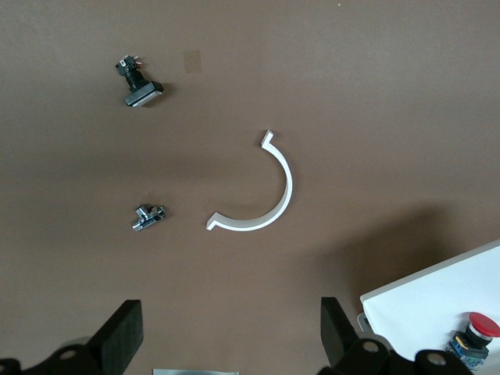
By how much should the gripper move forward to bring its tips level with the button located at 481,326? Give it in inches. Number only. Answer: 9.4
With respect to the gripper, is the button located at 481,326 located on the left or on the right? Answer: right
